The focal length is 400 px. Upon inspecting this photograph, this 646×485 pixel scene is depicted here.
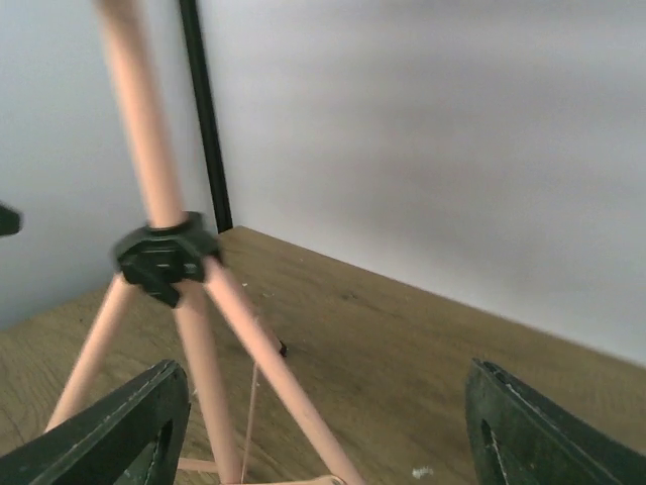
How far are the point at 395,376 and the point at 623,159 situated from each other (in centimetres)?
35.3

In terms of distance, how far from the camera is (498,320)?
57.2 centimetres

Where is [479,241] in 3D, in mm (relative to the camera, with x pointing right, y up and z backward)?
(228, 1, -563)

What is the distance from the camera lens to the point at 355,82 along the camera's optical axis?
0.60 meters

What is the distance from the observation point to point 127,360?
1.723 feet

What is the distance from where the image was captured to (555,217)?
0.48 meters

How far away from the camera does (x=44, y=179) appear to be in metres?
0.66

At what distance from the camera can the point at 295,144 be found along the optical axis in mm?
737

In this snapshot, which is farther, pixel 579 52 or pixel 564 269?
pixel 564 269

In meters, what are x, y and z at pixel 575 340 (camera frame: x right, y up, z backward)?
(0.341, -0.130, -0.521)

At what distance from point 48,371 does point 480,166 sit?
0.63 m

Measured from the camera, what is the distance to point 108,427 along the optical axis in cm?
6.7

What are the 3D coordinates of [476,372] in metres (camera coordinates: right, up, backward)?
(0.038, -0.032, -0.095)

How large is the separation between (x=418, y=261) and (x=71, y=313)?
0.57 m

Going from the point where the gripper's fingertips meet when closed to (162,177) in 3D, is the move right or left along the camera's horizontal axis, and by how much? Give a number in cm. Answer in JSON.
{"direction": "left", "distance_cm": 8.8}

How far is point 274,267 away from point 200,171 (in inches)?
12.15

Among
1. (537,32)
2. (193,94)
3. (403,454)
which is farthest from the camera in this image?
(193,94)

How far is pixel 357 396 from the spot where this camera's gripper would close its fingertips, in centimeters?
39.4

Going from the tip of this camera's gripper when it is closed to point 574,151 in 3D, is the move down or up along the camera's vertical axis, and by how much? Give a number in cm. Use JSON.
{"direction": "up", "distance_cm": 13.9}

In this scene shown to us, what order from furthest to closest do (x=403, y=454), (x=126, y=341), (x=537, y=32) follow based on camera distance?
(x=126, y=341)
(x=537, y=32)
(x=403, y=454)

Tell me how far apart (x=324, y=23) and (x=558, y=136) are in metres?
0.38

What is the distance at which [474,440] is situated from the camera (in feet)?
0.31

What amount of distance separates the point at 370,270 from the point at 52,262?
22.59 inches

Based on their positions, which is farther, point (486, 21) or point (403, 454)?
point (486, 21)

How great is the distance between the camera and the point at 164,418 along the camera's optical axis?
8.9cm

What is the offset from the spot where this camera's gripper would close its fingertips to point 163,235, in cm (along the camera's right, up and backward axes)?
(-9.2, 3.8, -12.9)

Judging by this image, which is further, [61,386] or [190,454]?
[61,386]
